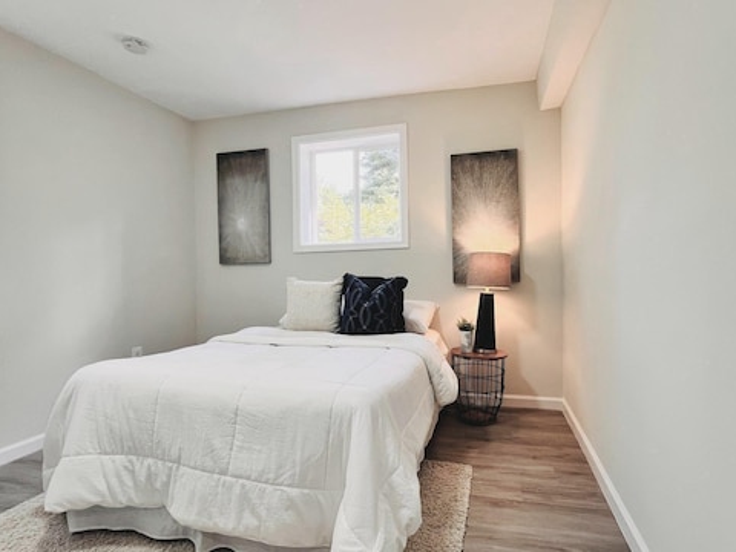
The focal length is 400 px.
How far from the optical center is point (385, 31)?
252 cm

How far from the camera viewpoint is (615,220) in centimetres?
176

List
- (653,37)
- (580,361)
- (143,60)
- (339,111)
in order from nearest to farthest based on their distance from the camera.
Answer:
(653,37), (580,361), (143,60), (339,111)

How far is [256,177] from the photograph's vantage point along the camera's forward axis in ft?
12.7

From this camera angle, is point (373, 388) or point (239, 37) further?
point (239, 37)

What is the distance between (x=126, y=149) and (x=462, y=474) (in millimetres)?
3448

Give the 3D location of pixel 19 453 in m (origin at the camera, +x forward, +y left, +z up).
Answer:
(2.57, 2.10, -1.07)

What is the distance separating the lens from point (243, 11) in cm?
237

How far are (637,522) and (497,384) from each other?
5.15 feet

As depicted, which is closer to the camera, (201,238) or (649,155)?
(649,155)

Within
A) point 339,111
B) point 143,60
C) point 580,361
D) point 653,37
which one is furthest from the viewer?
point 339,111

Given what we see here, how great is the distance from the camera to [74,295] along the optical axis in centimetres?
297

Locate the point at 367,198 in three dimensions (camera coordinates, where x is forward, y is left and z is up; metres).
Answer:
(3.70, 0.00, 0.71)

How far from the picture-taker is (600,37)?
1.95 metres

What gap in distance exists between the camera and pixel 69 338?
116 inches

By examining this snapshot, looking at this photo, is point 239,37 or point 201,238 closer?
point 239,37

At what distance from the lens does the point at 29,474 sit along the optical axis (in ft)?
7.69

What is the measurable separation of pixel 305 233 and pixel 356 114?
116 centimetres

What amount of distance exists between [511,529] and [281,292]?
275 centimetres

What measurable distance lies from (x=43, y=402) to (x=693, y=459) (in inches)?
136

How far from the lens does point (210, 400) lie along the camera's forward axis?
159 cm

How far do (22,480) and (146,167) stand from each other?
240cm

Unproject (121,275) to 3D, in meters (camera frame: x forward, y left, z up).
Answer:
(3.35, 1.95, 0.01)
